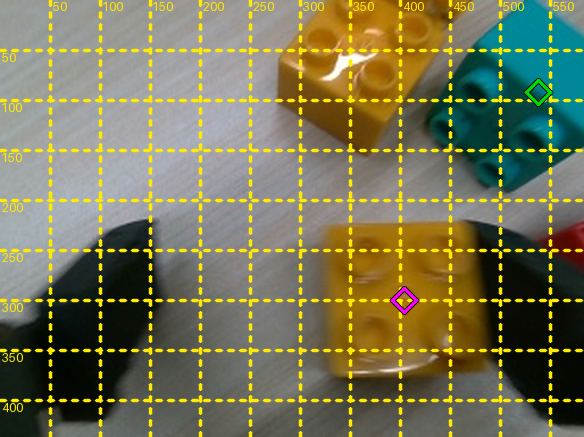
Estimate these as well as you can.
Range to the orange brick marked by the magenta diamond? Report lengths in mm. 87 millimetres
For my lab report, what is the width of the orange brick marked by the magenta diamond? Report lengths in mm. 30 millimetres
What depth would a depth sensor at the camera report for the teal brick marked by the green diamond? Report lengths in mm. 84 millimetres
